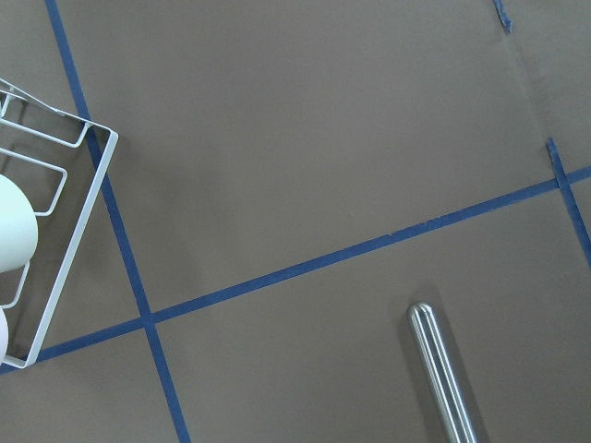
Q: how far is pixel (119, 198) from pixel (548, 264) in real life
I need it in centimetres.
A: 39.6 centimeters.
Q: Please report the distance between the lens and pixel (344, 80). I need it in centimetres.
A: 40.1 centimeters.
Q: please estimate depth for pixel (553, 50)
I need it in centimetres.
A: 40.1 centimeters.
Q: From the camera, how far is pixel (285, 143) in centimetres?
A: 39.8 centimeters.
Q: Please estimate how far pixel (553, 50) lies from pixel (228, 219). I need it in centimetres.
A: 34.2 centimeters.
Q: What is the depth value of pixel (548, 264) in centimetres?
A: 38.9 centimeters.
